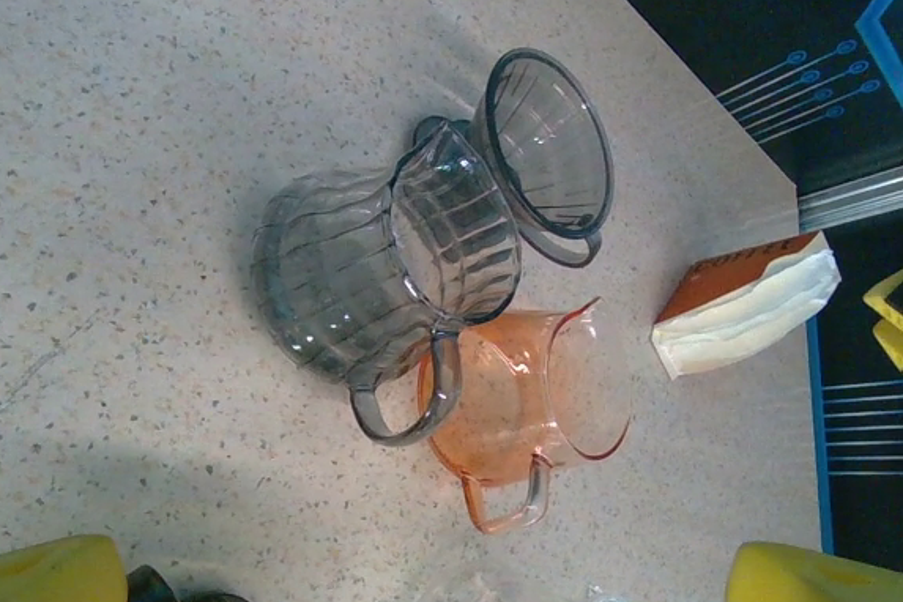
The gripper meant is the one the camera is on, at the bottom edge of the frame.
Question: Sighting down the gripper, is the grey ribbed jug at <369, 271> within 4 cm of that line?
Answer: Yep

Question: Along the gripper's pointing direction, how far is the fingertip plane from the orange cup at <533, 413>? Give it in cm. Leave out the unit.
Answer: 17.9

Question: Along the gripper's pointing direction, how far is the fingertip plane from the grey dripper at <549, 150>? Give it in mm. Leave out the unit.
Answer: 316

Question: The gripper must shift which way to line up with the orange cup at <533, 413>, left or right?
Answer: right

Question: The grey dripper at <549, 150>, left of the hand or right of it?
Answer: right

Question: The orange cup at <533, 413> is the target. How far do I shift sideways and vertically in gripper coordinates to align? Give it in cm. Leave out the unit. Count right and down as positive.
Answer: [5.2, 8.8]

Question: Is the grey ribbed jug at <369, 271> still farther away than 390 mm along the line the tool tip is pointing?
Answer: Nope

